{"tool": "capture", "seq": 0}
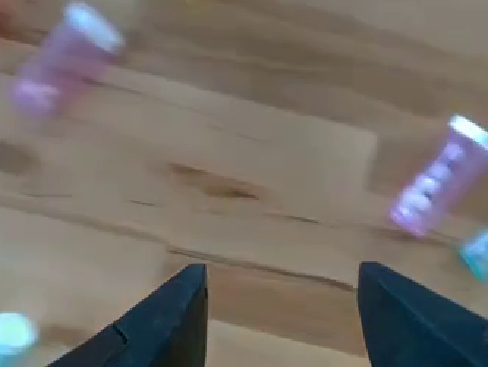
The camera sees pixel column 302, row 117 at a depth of 26.0cm.
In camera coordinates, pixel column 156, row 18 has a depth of 25.3cm.
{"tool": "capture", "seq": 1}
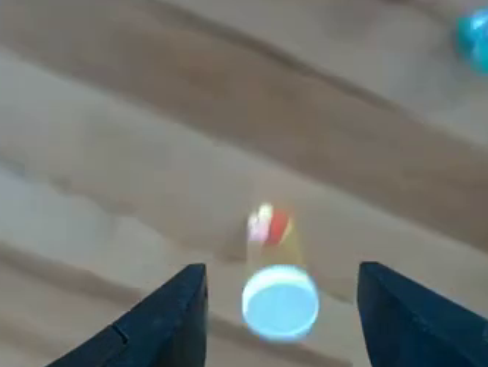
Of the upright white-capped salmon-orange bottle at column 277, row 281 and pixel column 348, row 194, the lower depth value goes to the upright white-capped salmon-orange bottle at column 277, row 281.
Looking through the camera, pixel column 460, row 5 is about 18.4cm away.
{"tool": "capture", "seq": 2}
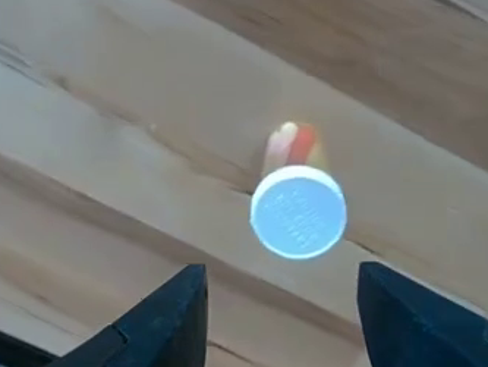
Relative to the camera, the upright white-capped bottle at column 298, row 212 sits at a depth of 12.4cm.
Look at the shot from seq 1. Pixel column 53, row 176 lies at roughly 20.8cm from the camera.
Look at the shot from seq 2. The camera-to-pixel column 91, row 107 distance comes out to 18.7cm.
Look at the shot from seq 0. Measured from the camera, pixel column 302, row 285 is 28.0cm away.
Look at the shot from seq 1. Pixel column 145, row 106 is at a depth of 19.6cm.
